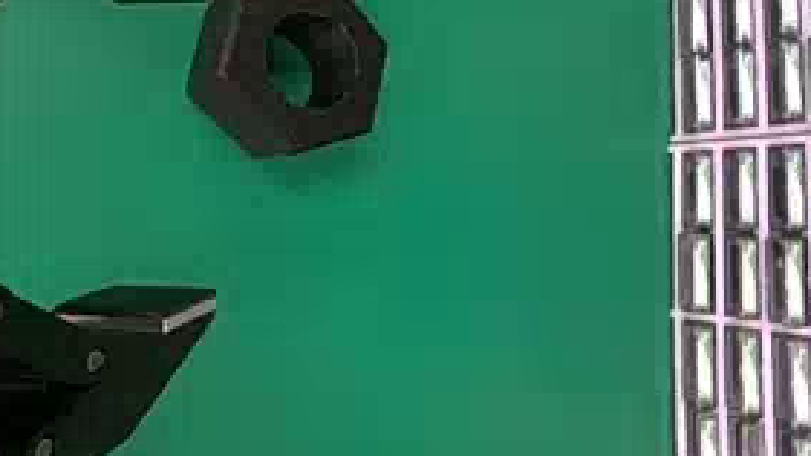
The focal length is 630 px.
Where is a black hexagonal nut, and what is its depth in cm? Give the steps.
Location: (304, 12)
Edge pixels: (190, 74), (386, 60)
Apparent span = sqrt((386 - 190)**2 + (74 - 60)**2) = 196 px
Real span ~ 9.8 cm
Distance from the camera = focal length * real span / apparent span = 630 * 9.8 / 196 = 31.5 cm
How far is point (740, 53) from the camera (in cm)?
58.0
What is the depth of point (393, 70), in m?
0.41
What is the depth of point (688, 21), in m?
0.62
